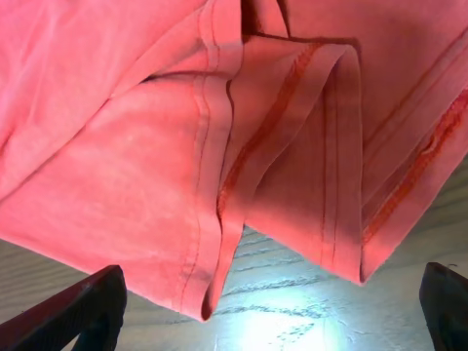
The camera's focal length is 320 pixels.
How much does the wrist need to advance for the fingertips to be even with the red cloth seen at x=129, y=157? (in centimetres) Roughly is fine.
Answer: Roughly 10 cm.
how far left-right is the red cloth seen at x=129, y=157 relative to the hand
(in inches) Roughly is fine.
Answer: It's 3 in to the left.
